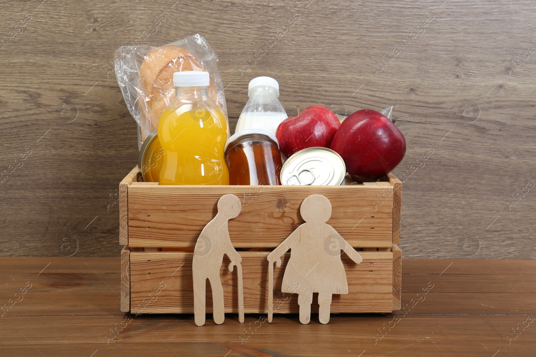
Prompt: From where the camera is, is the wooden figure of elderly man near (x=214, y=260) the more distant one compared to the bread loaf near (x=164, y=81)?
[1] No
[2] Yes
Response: 1

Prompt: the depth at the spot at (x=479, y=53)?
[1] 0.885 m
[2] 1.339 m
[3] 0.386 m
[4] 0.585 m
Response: 1

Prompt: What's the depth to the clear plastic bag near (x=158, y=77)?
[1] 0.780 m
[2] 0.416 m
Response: 1

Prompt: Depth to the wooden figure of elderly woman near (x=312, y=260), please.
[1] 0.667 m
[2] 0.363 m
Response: 1

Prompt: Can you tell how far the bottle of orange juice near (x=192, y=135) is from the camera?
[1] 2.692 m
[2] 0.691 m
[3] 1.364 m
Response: 2

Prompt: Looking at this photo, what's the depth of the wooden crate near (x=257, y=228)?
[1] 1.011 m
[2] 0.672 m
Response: 2

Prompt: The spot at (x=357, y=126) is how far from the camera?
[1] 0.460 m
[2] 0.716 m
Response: 2

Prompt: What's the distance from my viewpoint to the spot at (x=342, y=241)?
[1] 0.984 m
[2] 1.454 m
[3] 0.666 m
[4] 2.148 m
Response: 3

